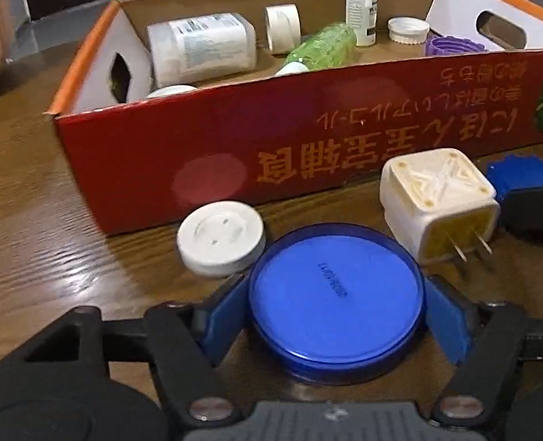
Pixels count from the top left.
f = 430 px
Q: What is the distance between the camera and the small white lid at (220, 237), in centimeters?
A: 19cm
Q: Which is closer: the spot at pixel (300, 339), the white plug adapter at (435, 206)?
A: The spot at pixel (300, 339)
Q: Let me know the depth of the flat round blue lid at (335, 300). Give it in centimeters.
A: 14cm
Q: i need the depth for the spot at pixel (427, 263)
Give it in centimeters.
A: 18cm
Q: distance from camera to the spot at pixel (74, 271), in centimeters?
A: 20cm
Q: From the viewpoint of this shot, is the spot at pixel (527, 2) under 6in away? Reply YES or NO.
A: NO
